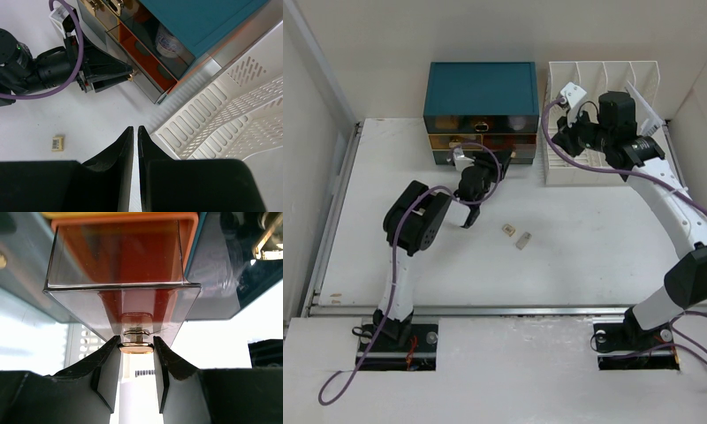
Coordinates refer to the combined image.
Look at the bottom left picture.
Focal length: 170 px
(1) does pixel (62, 324) sit further than 15 in away from the lens
Solution: No.
(2) Estimate the camera's range to the orange drawer seen at (119, 256). A rough figure will do. Answer in a sentence.
Solution: That's 3 in.
(3) how far pixel (12, 317) from the orange drawer seen at (119, 256)
A rough figure will do. Tell me briefly.
Solution: Roughly 6 in.
(4) For this image, determine the depth of pixel (12, 317). A rough figure will do. Answer in a sentence.
Solution: The camera is 6 in from pixel (12, 317).
(5) how far between pixel (193, 246) and pixel (123, 334)
A rough figure will do. Answer in a sentence.
Solution: They're about 3 in apart.
(6) Does pixel (193, 246) fall at a range of less than 2 in from the camera?
Solution: No.
